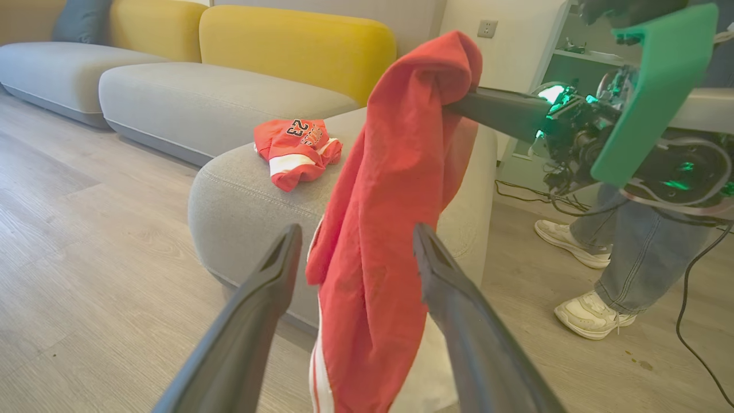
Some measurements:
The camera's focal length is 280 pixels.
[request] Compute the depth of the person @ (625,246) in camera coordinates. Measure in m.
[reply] 0.652 m.
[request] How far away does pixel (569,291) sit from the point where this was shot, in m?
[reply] 0.868 m.
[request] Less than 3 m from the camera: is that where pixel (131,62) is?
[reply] Yes.
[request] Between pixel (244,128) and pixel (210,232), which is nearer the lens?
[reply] Pixel (210,232).
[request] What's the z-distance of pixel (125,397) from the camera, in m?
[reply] 0.475 m.
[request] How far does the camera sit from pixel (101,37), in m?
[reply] 1.818 m.
